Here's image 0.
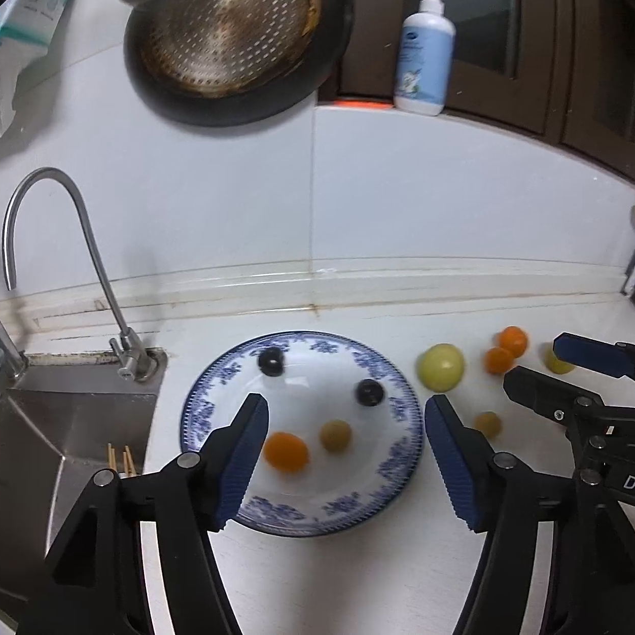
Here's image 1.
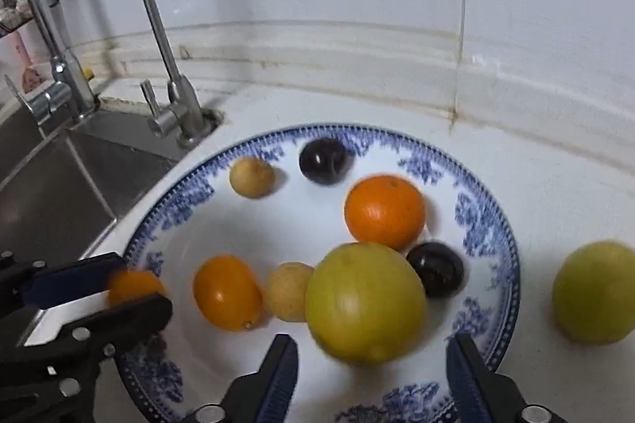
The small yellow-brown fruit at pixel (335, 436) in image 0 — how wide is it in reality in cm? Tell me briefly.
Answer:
Just about 2.7 cm.
